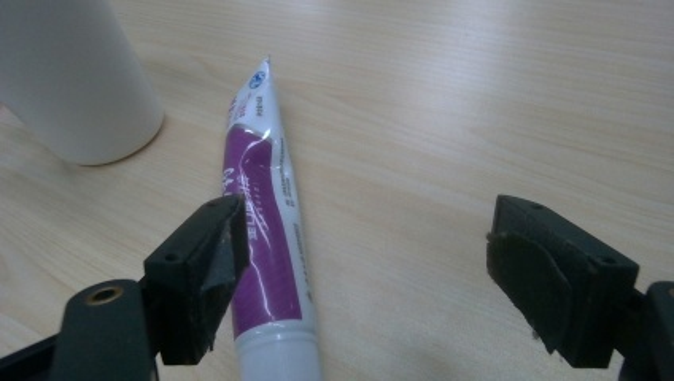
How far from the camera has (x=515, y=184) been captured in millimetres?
189

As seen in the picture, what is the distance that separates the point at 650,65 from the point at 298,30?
276 mm

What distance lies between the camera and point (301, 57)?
0.281m

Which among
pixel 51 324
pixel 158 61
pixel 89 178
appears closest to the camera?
pixel 51 324

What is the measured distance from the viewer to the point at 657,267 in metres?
0.155

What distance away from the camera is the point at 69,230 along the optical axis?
0.184 metres

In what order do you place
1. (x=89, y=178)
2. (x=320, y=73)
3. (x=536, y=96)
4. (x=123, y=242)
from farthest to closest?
(x=320, y=73) → (x=536, y=96) → (x=89, y=178) → (x=123, y=242)

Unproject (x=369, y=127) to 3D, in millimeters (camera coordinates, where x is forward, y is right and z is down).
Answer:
(224, 21, -40)

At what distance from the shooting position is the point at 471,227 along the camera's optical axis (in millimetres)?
173

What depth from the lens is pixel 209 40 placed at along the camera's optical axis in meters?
0.309

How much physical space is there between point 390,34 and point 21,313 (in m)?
0.305

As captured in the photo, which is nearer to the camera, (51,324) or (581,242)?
(581,242)

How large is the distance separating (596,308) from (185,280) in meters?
0.077

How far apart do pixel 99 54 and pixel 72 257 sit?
10.4 cm

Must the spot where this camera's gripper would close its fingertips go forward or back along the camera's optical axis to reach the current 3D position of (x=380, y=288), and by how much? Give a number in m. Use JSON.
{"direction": "forward", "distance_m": 0.043}

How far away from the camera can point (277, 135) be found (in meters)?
0.186

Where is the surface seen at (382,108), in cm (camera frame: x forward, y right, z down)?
(23.5, 3.1, -5.6)

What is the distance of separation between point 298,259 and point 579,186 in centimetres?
15.7

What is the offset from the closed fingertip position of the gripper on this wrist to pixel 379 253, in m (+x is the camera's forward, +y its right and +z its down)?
(0.054, 0.012, 0.024)

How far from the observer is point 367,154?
0.685 ft

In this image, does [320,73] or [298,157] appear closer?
[298,157]

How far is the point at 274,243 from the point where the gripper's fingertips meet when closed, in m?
0.046

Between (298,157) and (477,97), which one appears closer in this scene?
(298,157)

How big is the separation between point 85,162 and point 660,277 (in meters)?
0.308

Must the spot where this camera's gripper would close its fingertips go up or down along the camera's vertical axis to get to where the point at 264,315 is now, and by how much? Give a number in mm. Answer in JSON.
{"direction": "down", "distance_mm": 37}

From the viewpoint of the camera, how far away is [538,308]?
0.077 m

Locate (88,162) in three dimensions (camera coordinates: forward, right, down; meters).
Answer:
(0.210, -0.152, -0.017)
